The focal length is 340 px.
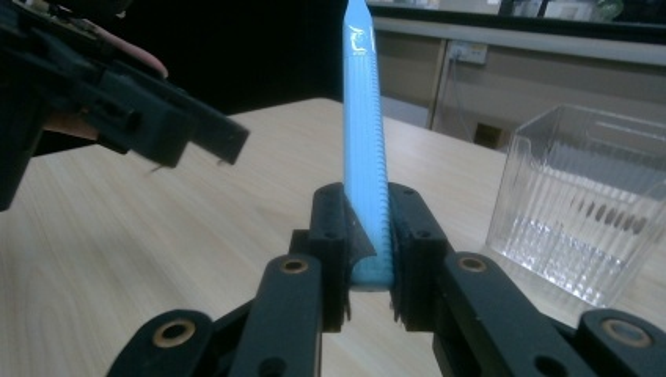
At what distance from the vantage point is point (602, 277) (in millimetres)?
237

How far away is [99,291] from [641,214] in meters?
0.367

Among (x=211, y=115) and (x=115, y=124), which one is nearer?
(x=115, y=124)

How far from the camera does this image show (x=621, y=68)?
114.9 centimetres

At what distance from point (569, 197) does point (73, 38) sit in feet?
1.026

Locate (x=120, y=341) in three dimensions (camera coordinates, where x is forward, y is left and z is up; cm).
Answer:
(21.3, 13.3, -9.6)

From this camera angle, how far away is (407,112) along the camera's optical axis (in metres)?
2.327

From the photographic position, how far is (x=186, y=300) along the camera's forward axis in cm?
24.3

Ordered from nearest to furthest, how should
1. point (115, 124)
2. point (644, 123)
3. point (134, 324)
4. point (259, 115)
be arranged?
point (115, 124), point (134, 324), point (644, 123), point (259, 115)

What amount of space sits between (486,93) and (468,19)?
1.749 ft

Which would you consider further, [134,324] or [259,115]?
[259,115]

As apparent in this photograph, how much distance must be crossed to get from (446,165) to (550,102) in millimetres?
1160

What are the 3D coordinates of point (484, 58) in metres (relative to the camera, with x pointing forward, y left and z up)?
(1.426, -0.638, 0.544)

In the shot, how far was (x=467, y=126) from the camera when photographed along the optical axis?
5.252 ft

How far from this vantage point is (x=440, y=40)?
1526mm

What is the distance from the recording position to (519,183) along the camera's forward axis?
0.263m

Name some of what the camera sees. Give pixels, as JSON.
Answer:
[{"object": "ribbed blue shaft", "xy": [365, 157]}]

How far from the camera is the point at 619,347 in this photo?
0.167ft
